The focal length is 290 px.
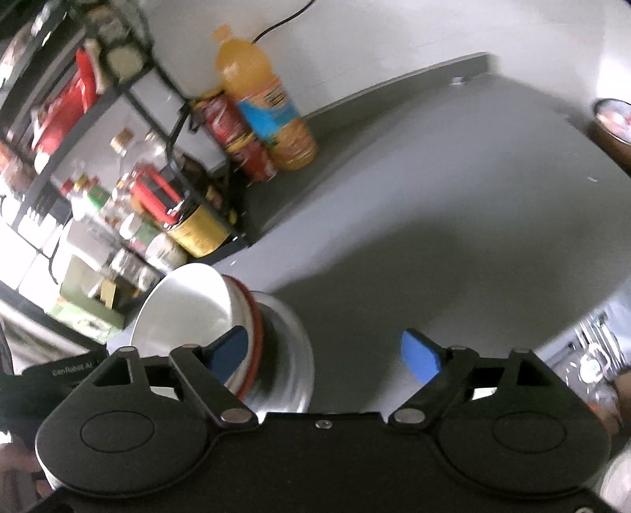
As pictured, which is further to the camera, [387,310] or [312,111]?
[312,111]

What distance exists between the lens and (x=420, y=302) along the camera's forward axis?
28.6 centimetres

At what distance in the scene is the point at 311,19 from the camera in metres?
0.335

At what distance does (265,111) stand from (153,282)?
0.343m

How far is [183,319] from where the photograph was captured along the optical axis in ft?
0.839

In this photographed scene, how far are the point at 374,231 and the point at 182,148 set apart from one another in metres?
0.363

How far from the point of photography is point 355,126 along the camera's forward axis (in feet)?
1.621

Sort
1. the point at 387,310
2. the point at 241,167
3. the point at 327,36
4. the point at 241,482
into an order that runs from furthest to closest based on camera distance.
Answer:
the point at 241,167, the point at 327,36, the point at 387,310, the point at 241,482

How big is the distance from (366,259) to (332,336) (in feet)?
0.326

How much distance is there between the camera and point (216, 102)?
377 mm

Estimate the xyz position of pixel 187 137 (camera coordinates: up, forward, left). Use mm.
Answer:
(216, 431, 232)

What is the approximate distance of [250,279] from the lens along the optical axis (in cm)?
38.4

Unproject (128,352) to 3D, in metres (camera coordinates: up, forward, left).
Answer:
(-0.029, 0.078, 0.064)

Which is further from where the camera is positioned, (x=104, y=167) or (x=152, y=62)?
(x=104, y=167)

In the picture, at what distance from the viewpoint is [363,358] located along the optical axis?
27.5cm

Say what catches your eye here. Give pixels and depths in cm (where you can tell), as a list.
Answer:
- orange juice bottle (268, 98): 37.0 cm
- black wire rack (174, 130)

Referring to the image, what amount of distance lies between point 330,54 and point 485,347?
0.473 m

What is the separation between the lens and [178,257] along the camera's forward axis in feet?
1.446
